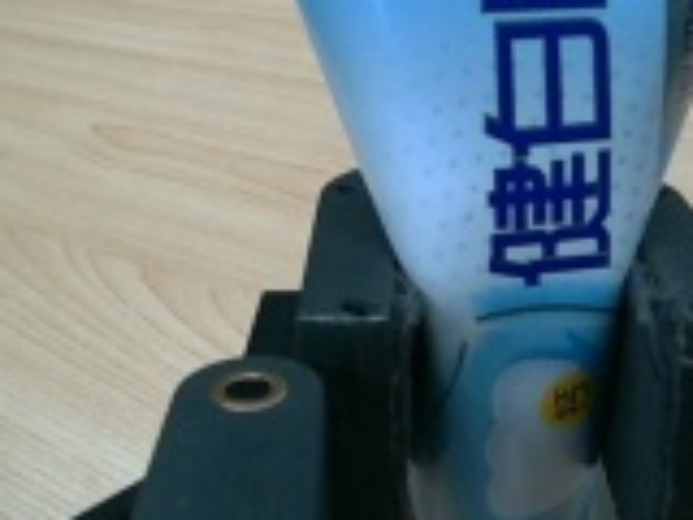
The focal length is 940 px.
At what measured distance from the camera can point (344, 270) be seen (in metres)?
0.084

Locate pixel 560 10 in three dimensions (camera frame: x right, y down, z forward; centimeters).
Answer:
(1.7, -2.0, 7.2)

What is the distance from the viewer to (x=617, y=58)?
0.242ft

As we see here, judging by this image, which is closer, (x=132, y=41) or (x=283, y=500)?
(x=283, y=500)

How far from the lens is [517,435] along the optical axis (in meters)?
0.087

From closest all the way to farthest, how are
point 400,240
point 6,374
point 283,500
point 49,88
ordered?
point 283,500, point 400,240, point 6,374, point 49,88

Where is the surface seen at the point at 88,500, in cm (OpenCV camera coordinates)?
(-6.7, 6.2, 25.7)

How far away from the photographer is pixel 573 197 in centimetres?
7.8

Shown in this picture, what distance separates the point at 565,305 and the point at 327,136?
0.259 m

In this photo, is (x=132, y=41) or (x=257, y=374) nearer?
(x=257, y=374)

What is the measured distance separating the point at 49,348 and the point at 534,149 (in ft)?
0.811

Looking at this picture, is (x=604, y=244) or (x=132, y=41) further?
(x=132, y=41)

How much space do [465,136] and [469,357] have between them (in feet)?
0.067

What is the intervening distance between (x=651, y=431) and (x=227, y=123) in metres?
0.292

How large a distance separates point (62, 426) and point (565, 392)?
217 mm

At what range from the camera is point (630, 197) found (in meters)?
0.079

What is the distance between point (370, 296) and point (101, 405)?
21.3 centimetres

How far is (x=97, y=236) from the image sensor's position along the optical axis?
0.327m

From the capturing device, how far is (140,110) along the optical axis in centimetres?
37.3

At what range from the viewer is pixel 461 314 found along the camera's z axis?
83 mm

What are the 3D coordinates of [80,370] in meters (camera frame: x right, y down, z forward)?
(-0.078, 0.032, 0.288)

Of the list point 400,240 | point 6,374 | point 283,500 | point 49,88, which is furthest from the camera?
point 49,88

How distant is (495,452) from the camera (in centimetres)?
8.8
